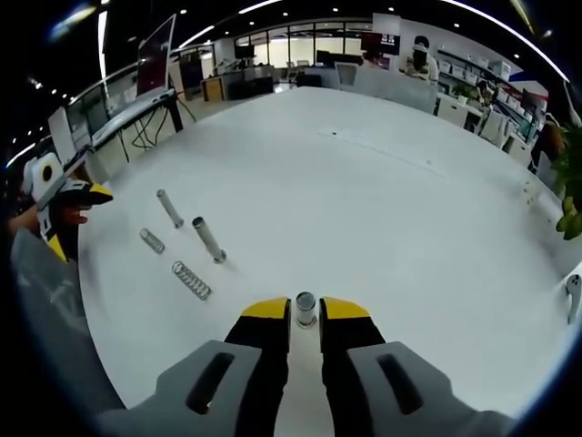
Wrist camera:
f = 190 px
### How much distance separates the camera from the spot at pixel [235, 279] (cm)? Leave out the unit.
17.3

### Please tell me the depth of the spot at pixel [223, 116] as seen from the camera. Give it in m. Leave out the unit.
0.579

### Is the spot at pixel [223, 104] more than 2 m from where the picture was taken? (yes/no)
Yes

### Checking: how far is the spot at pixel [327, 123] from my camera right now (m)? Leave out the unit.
0.460

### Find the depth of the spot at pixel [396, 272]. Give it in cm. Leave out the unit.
17.1

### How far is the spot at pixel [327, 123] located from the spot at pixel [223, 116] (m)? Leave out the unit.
0.377

